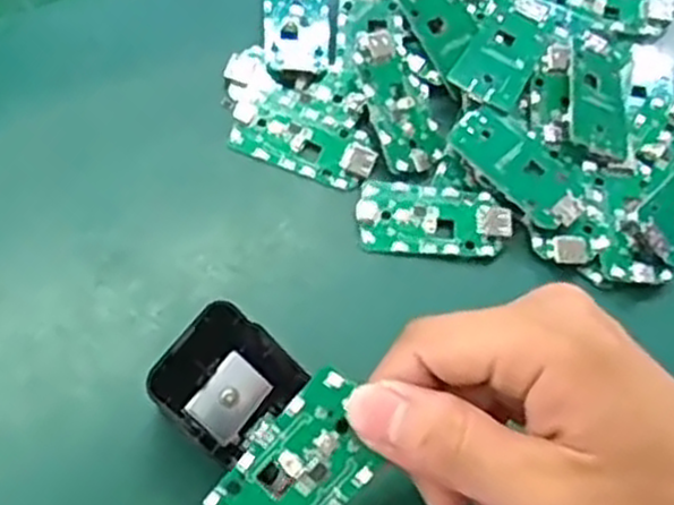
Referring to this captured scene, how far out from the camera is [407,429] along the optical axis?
23.9 centimetres

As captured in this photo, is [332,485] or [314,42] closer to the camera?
[332,485]

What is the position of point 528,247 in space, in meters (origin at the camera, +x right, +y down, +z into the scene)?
(0.081, -0.003, 0.372)

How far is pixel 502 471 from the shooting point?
22.8 centimetres

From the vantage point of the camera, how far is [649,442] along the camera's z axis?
0.747 ft

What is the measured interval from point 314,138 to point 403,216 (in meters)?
0.053

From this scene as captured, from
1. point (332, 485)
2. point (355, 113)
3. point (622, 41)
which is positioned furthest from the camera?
point (622, 41)

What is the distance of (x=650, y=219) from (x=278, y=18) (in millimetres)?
189

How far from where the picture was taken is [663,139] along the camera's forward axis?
404 millimetres

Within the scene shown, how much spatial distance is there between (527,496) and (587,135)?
20.5 centimetres

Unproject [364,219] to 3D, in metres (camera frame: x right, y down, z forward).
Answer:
(0.011, -0.015, 0.362)

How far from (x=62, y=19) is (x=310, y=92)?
128 mm

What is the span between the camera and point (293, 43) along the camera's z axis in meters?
0.385

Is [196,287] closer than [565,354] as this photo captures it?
No

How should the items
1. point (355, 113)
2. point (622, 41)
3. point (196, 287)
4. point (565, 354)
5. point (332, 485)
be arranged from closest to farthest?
point (565, 354)
point (332, 485)
point (196, 287)
point (355, 113)
point (622, 41)

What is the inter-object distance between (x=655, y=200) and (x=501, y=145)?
0.070 metres

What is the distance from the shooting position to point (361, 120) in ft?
1.236

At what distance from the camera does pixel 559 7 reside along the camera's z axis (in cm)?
42.0

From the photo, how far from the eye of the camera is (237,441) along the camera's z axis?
0.996ft

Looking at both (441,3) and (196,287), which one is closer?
(196,287)

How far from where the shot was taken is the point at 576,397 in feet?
0.748

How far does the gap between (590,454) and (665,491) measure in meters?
0.019

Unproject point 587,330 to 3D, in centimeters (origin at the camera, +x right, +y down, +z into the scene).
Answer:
(6.6, 2.0, 23.5)
